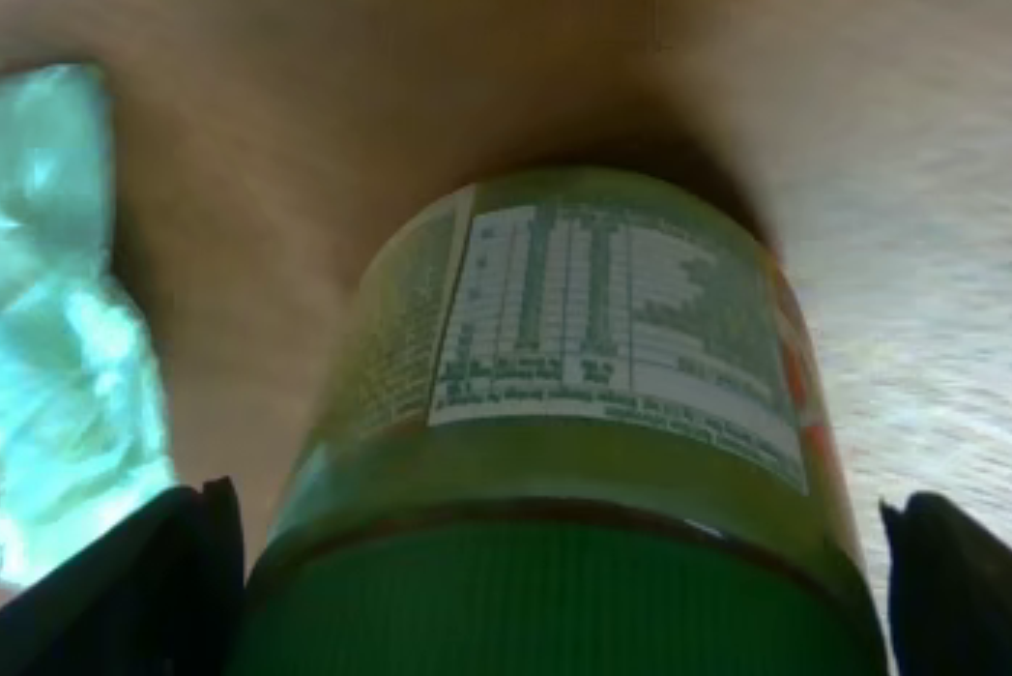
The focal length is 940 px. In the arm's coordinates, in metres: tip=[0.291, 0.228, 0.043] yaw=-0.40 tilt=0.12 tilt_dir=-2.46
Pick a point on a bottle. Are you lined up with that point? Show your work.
Bottle: at (575, 407)
Going straight down, the gripper lands at: (557, 261)
Offset right in the picture: about 0.003 m
Offset up in the picture: about 0.021 m, ignoring height (the point only appears below the landing spot because of the viewpoint)
Picture right, in the arm's axes = (cos(yaw), sin(yaw)) = (cos(-0.40), sin(-0.40)) = (0.921, -0.389)
Picture up, in the arm's axes = (-sin(yaw), cos(yaw)) = (0.389, 0.921)
Move = offset right * picture right + offset up * picture up = 0.003 * (0.921, -0.389) + 0.021 * (0.389, 0.921) = (0.011, 0.018) m
New position = tip + move = (0.291, 0.228) + (0.011, 0.018) = (0.302, 0.246) m
Length of the move = sqrt(0.011^2 + 0.018^2) = 0.021 m
Lined up (within 0.02 m)? 0.021 >= 0.02, so no
